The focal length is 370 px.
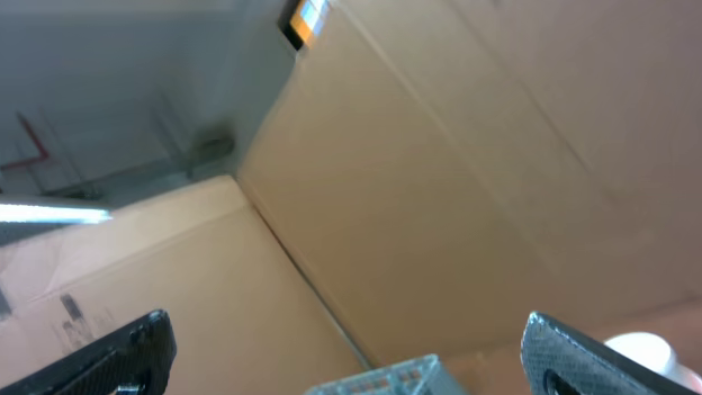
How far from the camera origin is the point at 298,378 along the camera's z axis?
3.395 ft

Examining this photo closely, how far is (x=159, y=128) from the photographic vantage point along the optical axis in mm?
2591

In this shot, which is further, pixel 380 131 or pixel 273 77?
pixel 273 77

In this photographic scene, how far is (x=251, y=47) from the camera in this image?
1.918m

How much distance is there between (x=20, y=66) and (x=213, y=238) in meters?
1.496

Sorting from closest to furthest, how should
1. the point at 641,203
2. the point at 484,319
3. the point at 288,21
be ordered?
the point at 641,203
the point at 484,319
the point at 288,21

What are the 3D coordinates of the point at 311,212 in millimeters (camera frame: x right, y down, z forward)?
(-107, 39, 980)

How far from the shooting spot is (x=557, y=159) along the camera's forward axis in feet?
1.854

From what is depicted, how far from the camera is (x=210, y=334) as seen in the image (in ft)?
3.115

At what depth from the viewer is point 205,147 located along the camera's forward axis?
8.158 ft

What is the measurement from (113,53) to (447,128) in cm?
196.1

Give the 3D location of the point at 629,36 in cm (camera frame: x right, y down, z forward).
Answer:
(35.5, -20.5, 46.4)

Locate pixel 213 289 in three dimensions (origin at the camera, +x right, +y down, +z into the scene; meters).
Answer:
(-0.380, 0.254, 0.999)

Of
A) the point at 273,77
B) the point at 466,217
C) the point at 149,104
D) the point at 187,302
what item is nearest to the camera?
the point at 466,217

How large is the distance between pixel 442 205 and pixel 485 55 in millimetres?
282

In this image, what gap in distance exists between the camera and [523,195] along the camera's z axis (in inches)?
24.31

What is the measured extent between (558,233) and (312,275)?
681 millimetres

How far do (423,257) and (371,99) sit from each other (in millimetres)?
352

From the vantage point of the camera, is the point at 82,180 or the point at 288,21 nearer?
the point at 288,21

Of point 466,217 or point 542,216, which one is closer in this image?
point 542,216

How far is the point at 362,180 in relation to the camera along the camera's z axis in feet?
2.697

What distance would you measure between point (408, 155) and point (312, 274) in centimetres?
52.1

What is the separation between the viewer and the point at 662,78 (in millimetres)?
460
